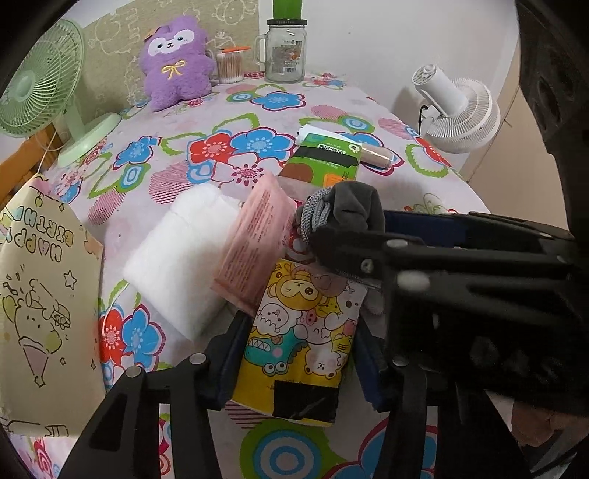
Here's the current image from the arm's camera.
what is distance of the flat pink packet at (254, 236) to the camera Roughly 129 mm
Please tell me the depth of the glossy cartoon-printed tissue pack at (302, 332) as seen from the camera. Roughly 98 mm
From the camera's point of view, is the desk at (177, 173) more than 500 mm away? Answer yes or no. No
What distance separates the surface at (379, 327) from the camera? Roughly 128 mm
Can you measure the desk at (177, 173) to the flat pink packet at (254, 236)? Roughly 133 mm
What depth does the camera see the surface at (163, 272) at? Roughly 115 mm
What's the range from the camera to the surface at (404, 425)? Roughly 45 mm
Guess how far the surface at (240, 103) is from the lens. Roughly 281 mm
